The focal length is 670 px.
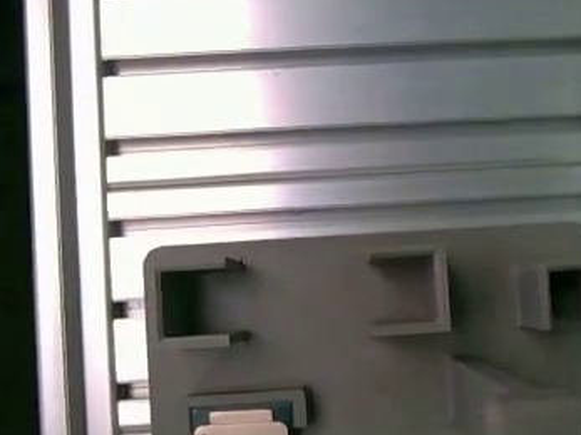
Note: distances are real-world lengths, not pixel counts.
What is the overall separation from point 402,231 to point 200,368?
118 millimetres

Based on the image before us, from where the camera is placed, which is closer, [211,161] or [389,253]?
[389,253]

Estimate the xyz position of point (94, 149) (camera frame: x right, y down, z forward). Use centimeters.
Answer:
(-9.5, -3.3, 34.4)

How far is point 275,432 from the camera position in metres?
0.298

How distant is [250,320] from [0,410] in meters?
1.039

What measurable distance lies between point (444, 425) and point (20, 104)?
3.709ft

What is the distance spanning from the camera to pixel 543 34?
0.328 metres

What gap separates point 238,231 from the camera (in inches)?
13.22

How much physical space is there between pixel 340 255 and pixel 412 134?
2.78 inches

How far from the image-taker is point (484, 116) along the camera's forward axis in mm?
326

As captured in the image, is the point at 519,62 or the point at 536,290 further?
the point at 519,62

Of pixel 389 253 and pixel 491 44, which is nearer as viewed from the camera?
pixel 389 253

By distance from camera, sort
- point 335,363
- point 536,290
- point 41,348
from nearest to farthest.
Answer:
point 536,290 < point 335,363 < point 41,348

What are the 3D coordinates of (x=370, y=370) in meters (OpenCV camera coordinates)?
(0.038, 0.073, 0.312)

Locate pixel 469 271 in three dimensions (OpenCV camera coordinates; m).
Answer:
(0.087, 0.026, 0.314)

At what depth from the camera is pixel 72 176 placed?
0.346m

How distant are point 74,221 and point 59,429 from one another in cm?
10.2

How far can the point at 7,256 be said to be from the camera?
122.7 cm

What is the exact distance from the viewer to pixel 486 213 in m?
0.322

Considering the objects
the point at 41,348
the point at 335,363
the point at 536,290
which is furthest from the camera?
the point at 41,348

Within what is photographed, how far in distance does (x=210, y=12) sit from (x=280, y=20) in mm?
35

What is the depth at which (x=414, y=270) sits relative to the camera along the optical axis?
314mm

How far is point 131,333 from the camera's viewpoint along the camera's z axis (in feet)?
1.091
